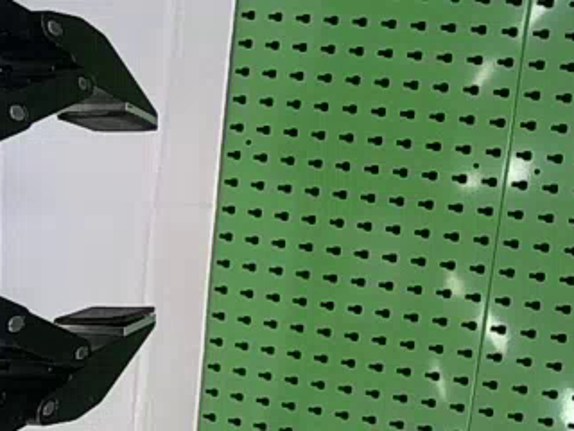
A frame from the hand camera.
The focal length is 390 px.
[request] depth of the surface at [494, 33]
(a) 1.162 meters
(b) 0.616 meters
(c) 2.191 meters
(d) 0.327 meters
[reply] (b) 0.616 meters
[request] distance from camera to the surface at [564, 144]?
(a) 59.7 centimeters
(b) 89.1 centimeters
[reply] (a) 59.7 centimeters
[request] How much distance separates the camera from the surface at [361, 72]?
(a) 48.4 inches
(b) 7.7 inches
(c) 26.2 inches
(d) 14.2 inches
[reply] (c) 26.2 inches
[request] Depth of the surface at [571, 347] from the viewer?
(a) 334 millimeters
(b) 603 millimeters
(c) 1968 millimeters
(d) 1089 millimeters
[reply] (b) 603 millimeters
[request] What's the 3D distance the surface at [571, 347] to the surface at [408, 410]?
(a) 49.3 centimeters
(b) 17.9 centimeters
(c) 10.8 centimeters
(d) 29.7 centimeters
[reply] (d) 29.7 centimeters
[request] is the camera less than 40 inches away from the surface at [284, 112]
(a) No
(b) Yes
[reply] (b) Yes
